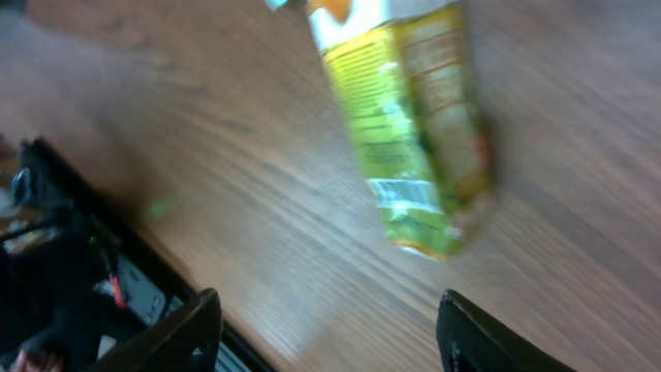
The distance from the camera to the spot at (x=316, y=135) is 0.22 meters.
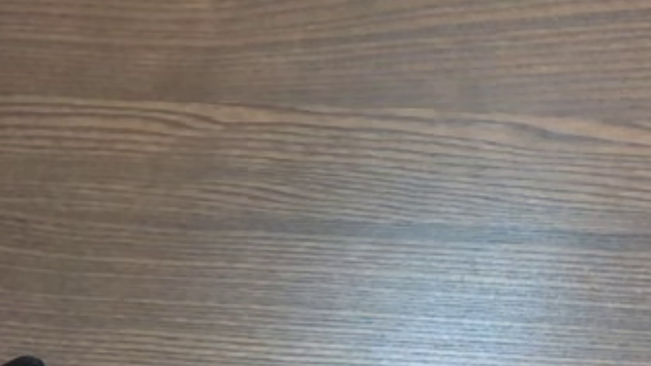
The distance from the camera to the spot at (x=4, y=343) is 0.34 meters.
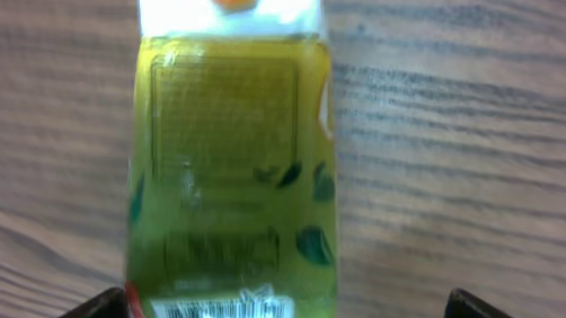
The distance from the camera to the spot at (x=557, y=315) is 0.14 meters.
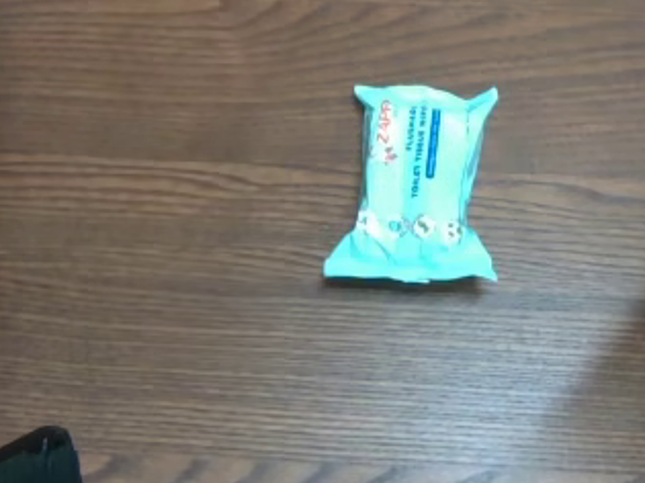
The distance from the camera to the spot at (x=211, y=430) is 0.34 meters.
